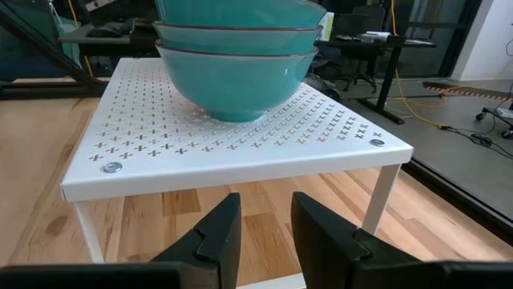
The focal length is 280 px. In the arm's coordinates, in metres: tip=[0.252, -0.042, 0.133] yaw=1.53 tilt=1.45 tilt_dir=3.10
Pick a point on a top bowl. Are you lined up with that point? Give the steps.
Top bowl: at (224, 13)
Going straight down, the gripper lands: below the image
Offset right in the image ≈ -0.022 m
Offset up in the image ≈ 0.083 m
Image right, in the arm's axes = (cos(yaw), sin(yaw)) = (cos(1.53), sin(1.53)) = (0.041, 0.999)
Image up, in the arm's axes = (-sin(yaw), cos(yaw)) = (-0.999, 0.041)
Move = offset right * image right + offset up * image up = -0.022 * (0.041, 0.999) + 0.083 * (-0.999, 0.041) = (-0.084, -0.019) m
New position = tip + move = (0.252, -0.042) + (-0.084, -0.019) = (0.168, -0.061) m
Length of the move = sqrt((-0.084)^2 + (-0.019)^2) = 0.086 m
Lined up (within 0.02 m)? 0.086 >= 0.02, so no
